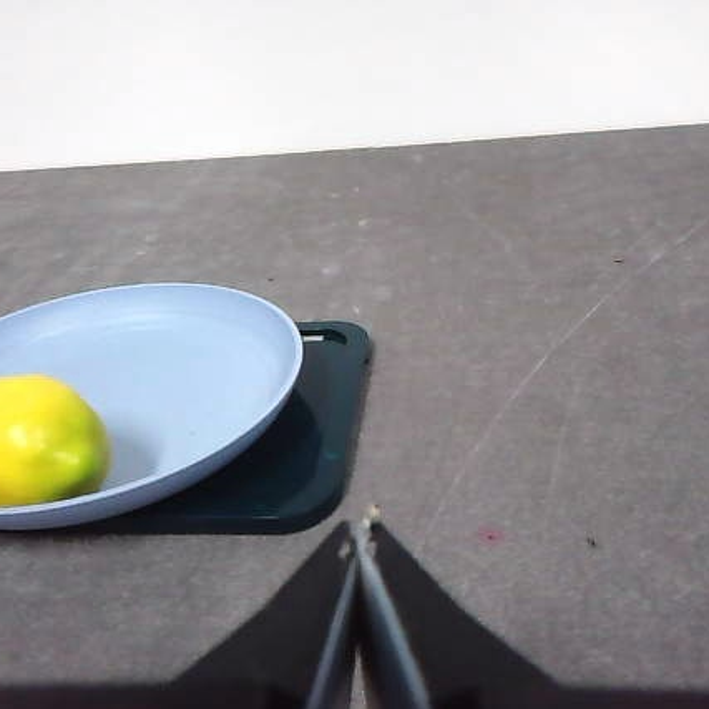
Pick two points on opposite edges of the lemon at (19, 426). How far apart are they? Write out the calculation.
Physical size ≈ 5.2 cm
Opposite edges: (14, 376), (28, 503)
Apparent size = √((28 - 14)² + (503 - 376)²) = 128 px
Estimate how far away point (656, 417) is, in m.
0.336
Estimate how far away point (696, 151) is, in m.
0.623
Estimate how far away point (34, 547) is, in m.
0.307
